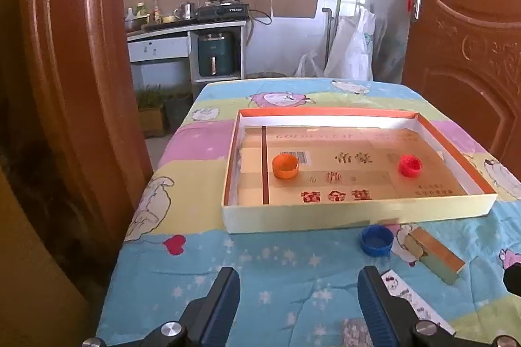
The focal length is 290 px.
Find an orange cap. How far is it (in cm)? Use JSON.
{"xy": [285, 165], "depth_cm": 32.2}
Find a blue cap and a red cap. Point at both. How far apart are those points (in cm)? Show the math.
Blue cap: pixel (376, 240), depth ≈ 25.5 cm
Red cap: pixel (410, 166), depth ≈ 35.0 cm
Gap across the image ≈ 10.9 cm
Depth gap = 35.0 − 25.5 = 9.5 cm
Straight-line distance = √(gap across the image² + depth gap²) = √(10.9² + 9.5²) = 14.5 cm
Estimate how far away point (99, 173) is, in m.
0.220
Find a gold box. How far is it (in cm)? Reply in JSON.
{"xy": [436, 254], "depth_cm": 22.7}
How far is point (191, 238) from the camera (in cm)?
24.8
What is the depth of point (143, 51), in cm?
138.5
